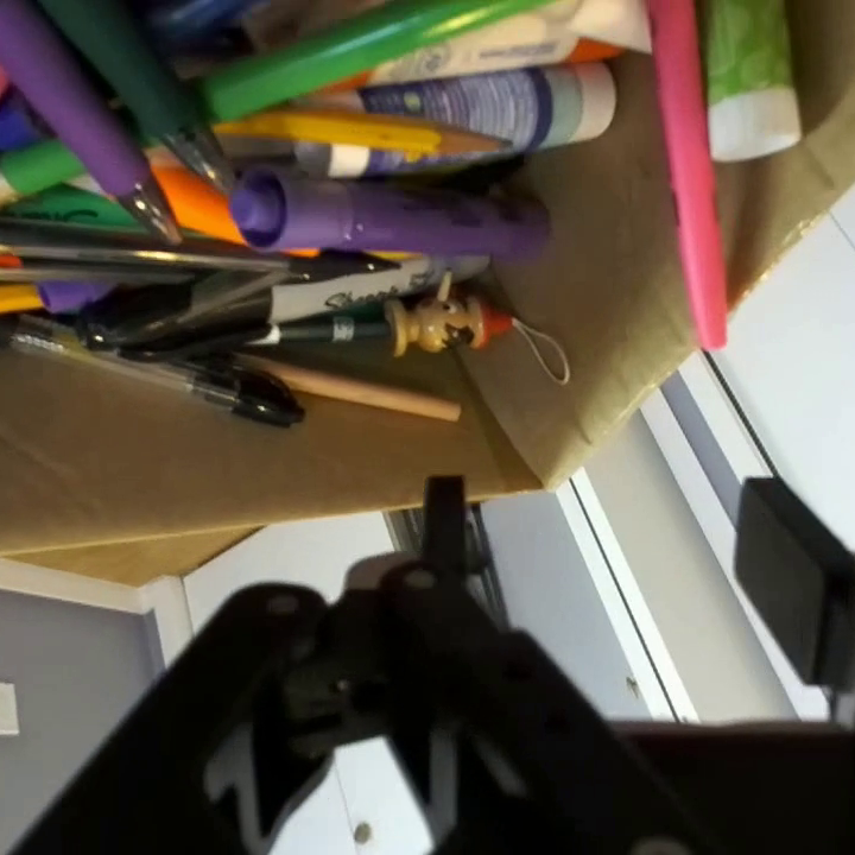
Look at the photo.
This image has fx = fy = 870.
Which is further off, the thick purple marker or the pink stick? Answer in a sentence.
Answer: The more distant is the thick purple marker.
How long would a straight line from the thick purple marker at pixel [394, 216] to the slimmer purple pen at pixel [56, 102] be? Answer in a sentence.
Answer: My estimate is 87 millimeters.
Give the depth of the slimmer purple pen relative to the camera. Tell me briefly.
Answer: Roughly 158 millimeters.
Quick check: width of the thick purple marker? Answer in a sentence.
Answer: My estimate is 17 millimeters.
